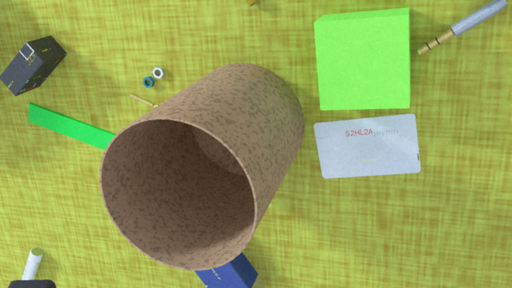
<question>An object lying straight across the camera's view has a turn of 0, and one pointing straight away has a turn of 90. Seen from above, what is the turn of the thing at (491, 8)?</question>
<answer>36 deg</answer>
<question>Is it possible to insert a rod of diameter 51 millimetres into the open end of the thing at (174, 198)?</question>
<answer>yes</answer>
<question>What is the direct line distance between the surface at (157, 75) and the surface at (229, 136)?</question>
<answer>185 millimetres</answer>
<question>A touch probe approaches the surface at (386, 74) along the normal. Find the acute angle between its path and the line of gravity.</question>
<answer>0 deg</answer>
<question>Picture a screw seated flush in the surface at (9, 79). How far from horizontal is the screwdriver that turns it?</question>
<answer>90 deg</answer>
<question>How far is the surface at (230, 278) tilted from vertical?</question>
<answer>90 deg</answer>
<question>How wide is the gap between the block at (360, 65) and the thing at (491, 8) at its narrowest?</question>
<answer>4 millimetres</answer>
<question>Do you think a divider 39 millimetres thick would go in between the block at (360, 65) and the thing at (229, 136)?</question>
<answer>no</answer>
